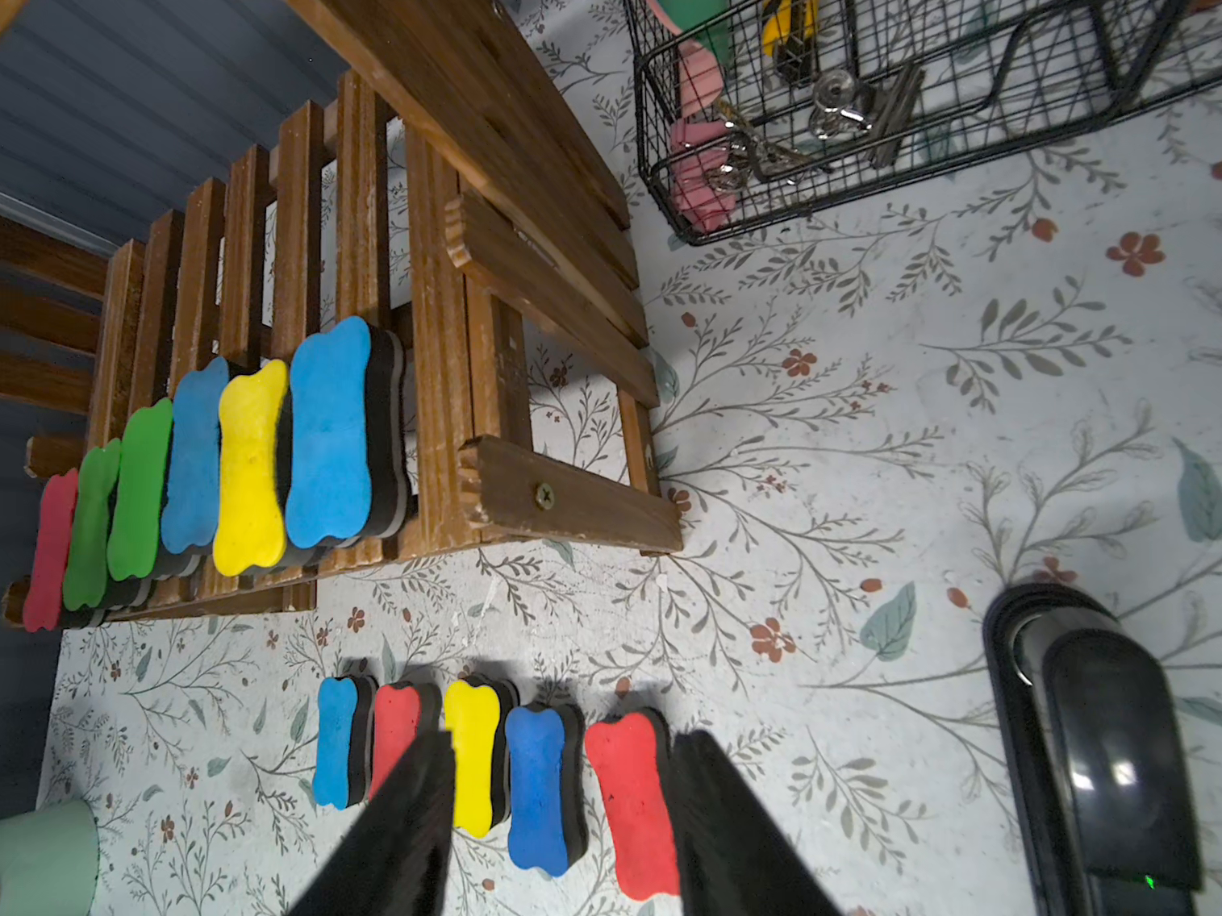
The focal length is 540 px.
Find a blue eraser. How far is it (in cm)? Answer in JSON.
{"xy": [540, 728], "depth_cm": 28.5}
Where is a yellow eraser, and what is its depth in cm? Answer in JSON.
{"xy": [249, 536], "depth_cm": 19.2}
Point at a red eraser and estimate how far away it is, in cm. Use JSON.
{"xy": [56, 516], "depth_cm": 27.0}
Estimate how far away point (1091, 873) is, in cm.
15.8
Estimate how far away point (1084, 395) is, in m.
0.222
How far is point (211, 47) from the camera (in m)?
0.480
